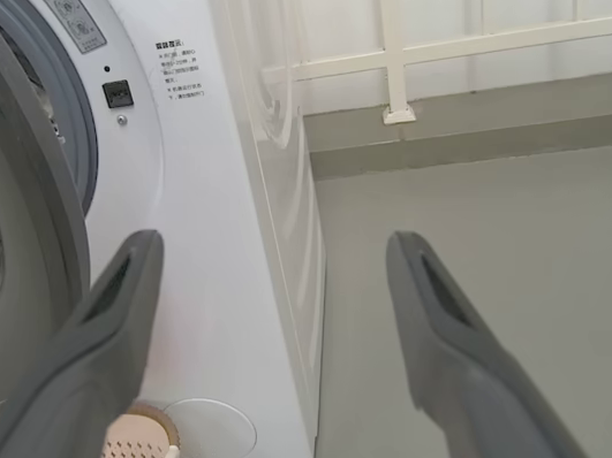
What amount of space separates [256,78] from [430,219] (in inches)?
26.32

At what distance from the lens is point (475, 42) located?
133.4 centimetres

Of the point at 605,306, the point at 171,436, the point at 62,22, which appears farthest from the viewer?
the point at 605,306

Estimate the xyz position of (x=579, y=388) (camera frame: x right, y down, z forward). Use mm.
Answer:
(331, 195, 730)

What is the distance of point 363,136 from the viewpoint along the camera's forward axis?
4.481ft

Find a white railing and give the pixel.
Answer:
(561, 30)

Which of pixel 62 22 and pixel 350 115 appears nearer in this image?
pixel 62 22

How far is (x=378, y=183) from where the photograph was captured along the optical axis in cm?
130.5

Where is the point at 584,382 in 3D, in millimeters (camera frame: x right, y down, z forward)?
(342, 190, 738)

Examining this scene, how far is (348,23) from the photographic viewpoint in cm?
140.4

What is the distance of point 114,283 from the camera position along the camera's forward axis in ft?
0.30

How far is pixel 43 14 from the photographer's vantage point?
42.9 cm

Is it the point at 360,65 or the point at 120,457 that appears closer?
the point at 120,457

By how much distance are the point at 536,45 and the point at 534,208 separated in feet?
1.88

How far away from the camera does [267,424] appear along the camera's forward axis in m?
0.62

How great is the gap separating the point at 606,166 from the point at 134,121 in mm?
1055

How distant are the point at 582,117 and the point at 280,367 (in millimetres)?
992

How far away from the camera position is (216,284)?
0.53 meters
